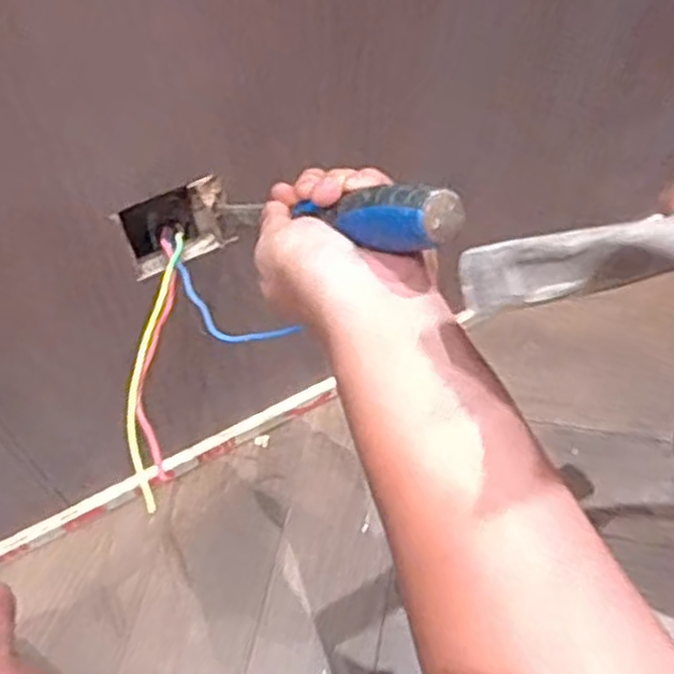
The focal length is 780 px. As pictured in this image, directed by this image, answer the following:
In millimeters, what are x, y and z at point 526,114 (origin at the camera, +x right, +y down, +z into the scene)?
(163, -192, 649)

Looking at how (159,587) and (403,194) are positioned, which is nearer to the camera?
(403,194)

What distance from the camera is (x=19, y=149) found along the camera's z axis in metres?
0.438

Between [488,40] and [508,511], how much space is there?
1.252 ft

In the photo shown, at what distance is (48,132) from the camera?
0.439 m

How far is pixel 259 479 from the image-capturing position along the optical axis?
2.550 feet

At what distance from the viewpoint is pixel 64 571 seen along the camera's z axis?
2.384ft

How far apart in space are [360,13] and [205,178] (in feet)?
0.482

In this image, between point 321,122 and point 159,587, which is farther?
point 159,587

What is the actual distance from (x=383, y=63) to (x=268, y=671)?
0.502 m

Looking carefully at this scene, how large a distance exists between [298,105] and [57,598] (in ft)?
1.577

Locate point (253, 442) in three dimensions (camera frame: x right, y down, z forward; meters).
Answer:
(-0.081, 0.102, 0.793)

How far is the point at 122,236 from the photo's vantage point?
0.522 m

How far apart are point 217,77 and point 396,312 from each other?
0.652 ft

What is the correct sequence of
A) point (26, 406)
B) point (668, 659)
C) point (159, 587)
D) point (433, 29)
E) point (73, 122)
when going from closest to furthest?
point (668, 659) → point (73, 122) → point (433, 29) → point (26, 406) → point (159, 587)

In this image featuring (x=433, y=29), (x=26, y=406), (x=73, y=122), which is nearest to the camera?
(x=73, y=122)

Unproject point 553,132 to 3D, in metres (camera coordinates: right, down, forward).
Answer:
(0.195, -0.185, 0.678)

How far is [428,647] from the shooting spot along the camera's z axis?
0.320 m

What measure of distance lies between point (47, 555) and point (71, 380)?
8.37 inches

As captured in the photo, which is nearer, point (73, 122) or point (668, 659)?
point (668, 659)

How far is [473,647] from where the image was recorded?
305 mm

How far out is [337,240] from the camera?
383 mm

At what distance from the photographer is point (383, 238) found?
363 millimetres
